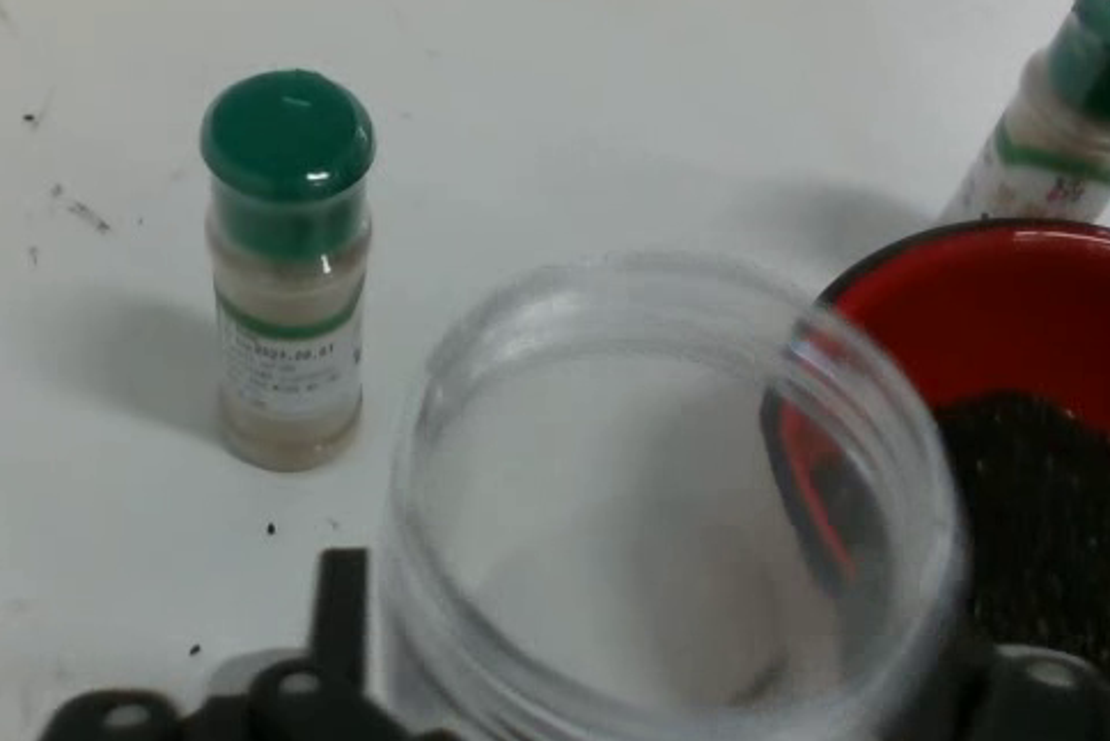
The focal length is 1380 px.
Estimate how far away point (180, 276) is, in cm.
39.6
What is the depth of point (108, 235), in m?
0.403
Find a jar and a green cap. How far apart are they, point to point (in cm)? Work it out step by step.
Jar: pixel (608, 602), depth: about 32.9 cm
Green cap: pixel (287, 143), depth: about 28.7 cm
Offset across the image: about 12.4 cm
Depth offset = 32.9 - 28.7 = 4.2 cm
Total distance = sqrt(offset across the image^2 + depth offset^2) = sqrt(12.4^2 + 4.2^2) = 13.1 cm
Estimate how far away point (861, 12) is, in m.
0.481
